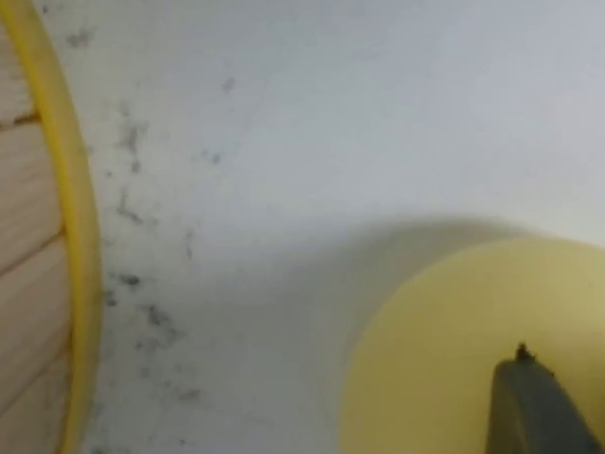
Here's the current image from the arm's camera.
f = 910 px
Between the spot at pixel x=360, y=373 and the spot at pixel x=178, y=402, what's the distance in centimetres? Approx. 3.6 cm.
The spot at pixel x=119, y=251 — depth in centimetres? Approx. 14.9 cm.
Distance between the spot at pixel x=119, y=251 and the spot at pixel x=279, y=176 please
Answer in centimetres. Approx. 2.9 cm.
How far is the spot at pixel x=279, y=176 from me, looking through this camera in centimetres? Approx. 14.4 cm.
